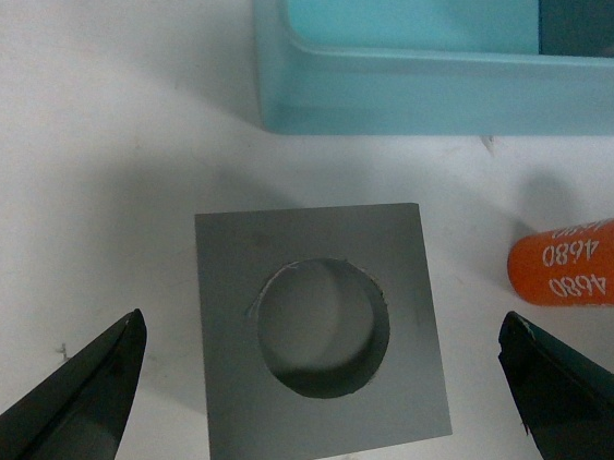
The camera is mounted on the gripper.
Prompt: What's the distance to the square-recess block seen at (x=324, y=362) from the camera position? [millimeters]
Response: 167 mm

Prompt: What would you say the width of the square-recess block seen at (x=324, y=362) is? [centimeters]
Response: 8.6 cm

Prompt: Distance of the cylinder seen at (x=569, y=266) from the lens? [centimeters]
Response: 22.2 cm

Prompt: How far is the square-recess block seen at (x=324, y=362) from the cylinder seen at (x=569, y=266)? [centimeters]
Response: 14.8 cm

